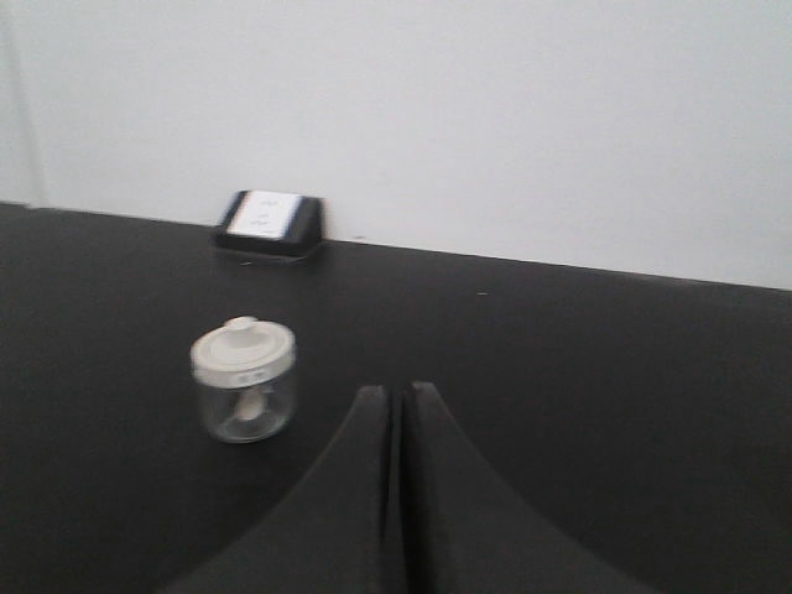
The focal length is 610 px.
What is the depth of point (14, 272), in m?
0.849
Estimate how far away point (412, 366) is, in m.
0.623
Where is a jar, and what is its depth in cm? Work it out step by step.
Location: (243, 361)
Opposite edges: (243, 317), (243, 442)
Size in pixels = 442 - 317 = 125 px
Physical size ≈ 10.5 cm
Depth = focal length * physical size / size in pixels = 610 * 10.5 / 125 = 51.2 cm
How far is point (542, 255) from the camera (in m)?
0.862
